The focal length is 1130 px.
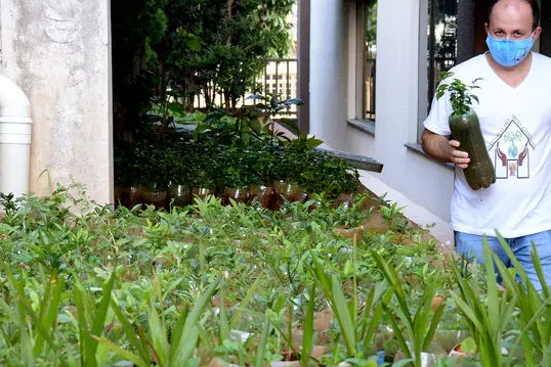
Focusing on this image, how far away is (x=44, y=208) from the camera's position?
4.47m

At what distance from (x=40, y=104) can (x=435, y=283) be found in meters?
2.57

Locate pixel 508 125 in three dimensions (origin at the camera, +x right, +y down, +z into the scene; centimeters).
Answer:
(88, -22, 432)

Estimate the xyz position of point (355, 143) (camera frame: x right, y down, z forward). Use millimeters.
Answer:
(1105, -548, 15618)

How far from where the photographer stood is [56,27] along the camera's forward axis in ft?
16.4

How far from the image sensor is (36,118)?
503 centimetres

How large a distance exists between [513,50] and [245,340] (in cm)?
226

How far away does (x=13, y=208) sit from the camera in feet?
15.2

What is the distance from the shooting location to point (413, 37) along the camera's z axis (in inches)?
460

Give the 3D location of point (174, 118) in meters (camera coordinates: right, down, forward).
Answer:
(-1.10, -0.72, 12.44)

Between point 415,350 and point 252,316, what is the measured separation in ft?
1.60

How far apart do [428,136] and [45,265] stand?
5.80 feet

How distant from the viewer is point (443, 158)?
175 inches

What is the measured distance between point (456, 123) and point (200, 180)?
2.91 meters

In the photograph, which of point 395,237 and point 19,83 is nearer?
point 395,237

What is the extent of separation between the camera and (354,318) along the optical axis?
8.29ft

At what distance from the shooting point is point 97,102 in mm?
5039

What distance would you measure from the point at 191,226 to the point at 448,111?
1.09 metres

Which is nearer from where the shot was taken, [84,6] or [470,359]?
[470,359]

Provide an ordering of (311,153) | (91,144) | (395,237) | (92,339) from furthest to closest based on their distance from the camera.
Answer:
(311,153), (91,144), (395,237), (92,339)

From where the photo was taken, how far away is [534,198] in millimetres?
4334

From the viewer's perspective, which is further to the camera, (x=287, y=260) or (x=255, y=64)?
(x=255, y=64)

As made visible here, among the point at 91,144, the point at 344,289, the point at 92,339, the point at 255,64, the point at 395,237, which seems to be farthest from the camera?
the point at 255,64
